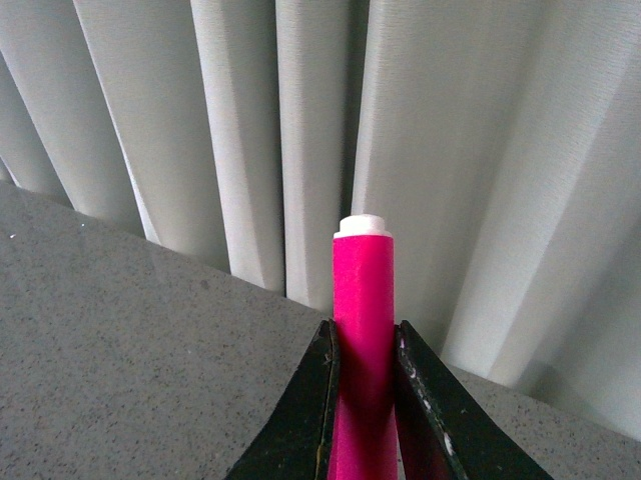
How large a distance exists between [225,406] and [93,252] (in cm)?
25.8

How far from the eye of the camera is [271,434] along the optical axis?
6.3cm

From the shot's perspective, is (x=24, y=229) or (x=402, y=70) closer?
(x=402, y=70)

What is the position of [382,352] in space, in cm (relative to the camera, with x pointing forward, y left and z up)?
(8.8, -1.3, -2.4)

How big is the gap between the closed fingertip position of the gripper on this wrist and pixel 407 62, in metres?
0.187

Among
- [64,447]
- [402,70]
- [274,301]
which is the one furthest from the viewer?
[274,301]

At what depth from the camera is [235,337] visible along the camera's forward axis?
0.378m

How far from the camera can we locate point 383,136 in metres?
0.255

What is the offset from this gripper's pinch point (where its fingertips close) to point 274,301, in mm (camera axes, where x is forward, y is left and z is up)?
(317, 56, -37)

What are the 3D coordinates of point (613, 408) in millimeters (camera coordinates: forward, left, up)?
(329, -244, -137)

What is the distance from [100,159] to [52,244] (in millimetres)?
115

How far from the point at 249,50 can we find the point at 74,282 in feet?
1.012

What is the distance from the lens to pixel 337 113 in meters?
0.278

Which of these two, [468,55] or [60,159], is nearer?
[468,55]

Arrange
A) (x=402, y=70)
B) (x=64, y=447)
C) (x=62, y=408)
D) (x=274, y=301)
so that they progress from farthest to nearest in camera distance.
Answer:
(x=274, y=301) → (x=62, y=408) → (x=64, y=447) → (x=402, y=70)

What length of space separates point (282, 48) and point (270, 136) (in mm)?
80

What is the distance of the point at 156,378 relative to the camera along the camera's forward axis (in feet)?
1.093

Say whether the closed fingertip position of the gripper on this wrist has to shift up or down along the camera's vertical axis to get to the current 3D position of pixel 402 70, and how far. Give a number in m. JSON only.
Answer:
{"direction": "up", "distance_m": 0.124}

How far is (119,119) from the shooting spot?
1.181ft

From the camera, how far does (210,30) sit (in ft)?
0.844

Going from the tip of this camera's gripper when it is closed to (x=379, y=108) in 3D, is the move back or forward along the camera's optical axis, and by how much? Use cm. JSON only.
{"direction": "forward", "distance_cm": 14.1}

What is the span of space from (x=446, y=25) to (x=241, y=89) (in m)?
0.140

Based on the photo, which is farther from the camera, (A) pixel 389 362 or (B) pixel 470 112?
(B) pixel 470 112

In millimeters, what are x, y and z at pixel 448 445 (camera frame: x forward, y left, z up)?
(61, -19, -31)

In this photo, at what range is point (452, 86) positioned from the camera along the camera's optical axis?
26.6cm

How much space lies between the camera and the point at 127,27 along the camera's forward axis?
31.1cm
